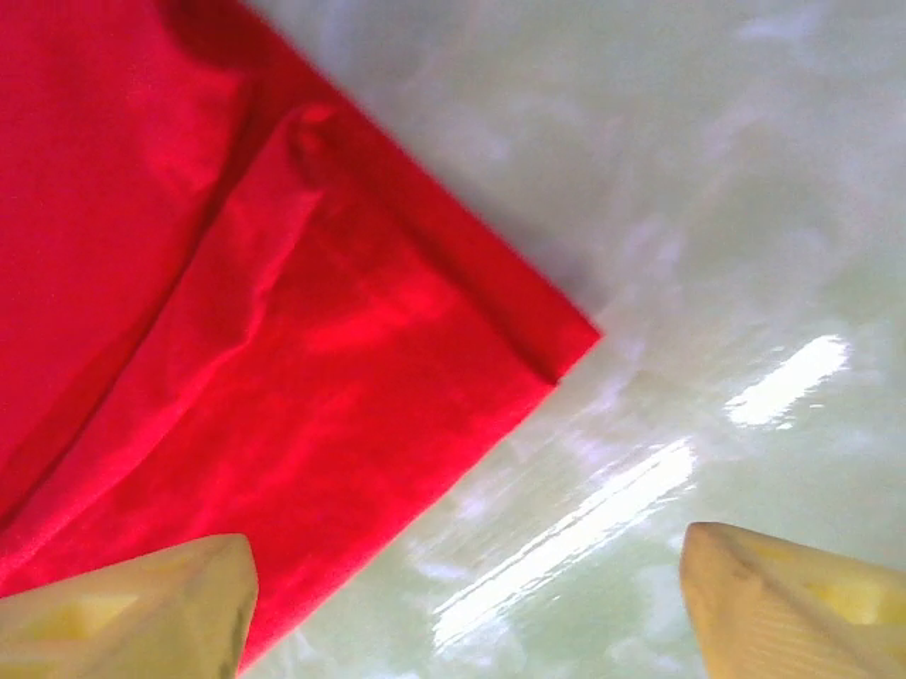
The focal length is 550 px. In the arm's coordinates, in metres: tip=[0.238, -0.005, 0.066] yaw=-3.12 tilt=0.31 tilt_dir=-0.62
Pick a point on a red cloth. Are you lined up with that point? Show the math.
Red cloth: pixel (269, 340)
Going straight down, the gripper lands at: (514, 437)
Error right in the picture ≈ -0.069 m
Error up in the picture ≈ 0.022 m
Picture right, in the arm's axes = (cos(yaw), sin(yaw)) = (cos(-3.12), sin(-3.12)) = (-1.000, -0.022)
Picture up, in the arm's axes = (-sin(yaw), cos(yaw)) = (0.022, -1.000)
Move = error right × picture right + error up × picture up = -0.069 × (-1.000, -0.022) + 0.022 × (0.022, -1.000) = (0.069, -0.020) m
Target = tip + move = (0.238, -0.005) + (0.069, -0.020) = (0.307, -0.025) m
Length of the move = √(0.069² + (-0.020)²) = 0.072 m
Lined up (within 0.02 m)? 0.072 ≥ 0.02, so no
